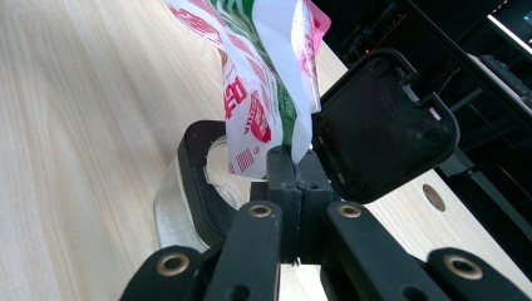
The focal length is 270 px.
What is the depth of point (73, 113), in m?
0.208
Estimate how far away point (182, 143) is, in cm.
14.6
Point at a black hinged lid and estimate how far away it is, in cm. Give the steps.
Position in the image: (384, 137)
Edges: (343, 76), (412, 178)
Apparent span = sqrt((412 - 343)^2 + (178 - 76)^2) = 123 px
Actual span: about 7.3 cm
Depth = focal length * actual span / apparent span = 270 * 7.3 / 123 = 16.0 cm
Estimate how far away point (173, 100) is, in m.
0.269
